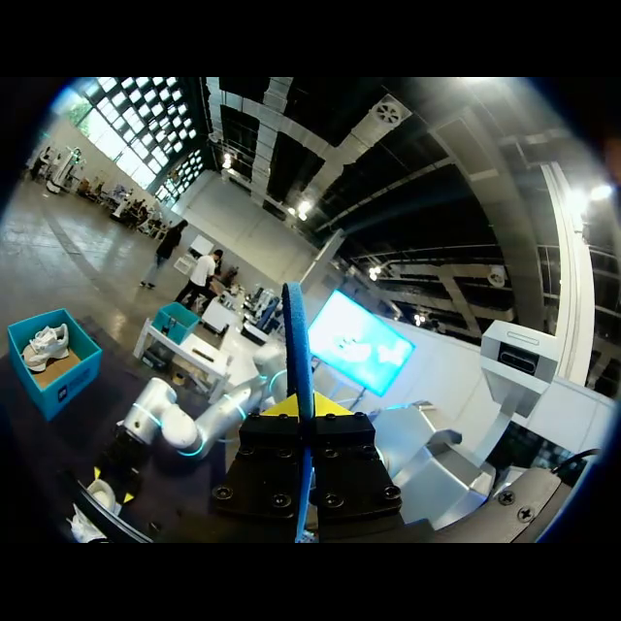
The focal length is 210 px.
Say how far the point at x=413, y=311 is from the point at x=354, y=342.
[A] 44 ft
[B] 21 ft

[B] 21 ft

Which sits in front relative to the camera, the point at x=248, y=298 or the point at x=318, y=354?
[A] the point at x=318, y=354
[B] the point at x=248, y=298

[A] the point at x=318, y=354

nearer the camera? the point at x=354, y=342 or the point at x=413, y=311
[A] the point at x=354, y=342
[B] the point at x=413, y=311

[A] the point at x=354, y=342

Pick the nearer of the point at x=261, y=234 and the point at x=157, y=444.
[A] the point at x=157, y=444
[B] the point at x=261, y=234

[A] the point at x=157, y=444

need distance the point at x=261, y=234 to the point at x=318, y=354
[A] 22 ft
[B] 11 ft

[A] 22 ft

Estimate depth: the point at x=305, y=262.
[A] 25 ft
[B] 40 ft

[A] 25 ft

